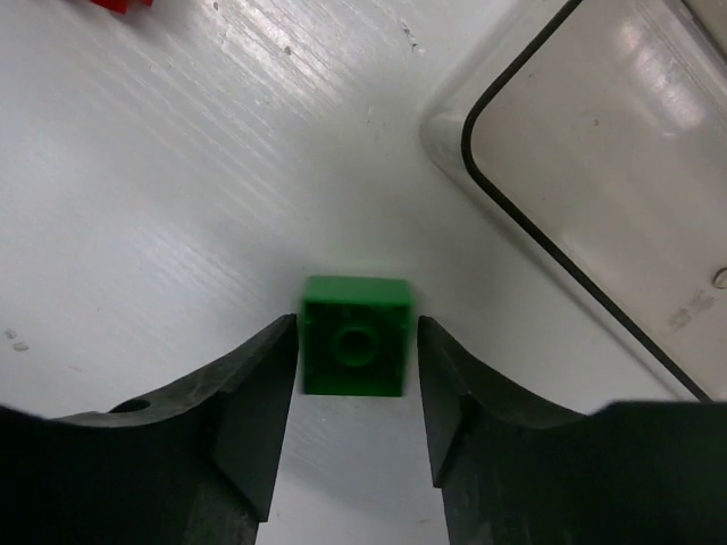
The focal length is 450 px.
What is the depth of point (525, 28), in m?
0.125
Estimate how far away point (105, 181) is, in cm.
13.4
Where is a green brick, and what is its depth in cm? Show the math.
Pixel: (357, 323)
Endpoints: (355, 394), (358, 278)
Size in the image = √((358 - 355)² + (394 - 278)²) = 116 px
Real size ≈ 3.5 cm
Depth = focal length × real size / size in the image = 450 × 3.5 / 116 = 13.6 cm
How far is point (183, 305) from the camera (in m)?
0.147
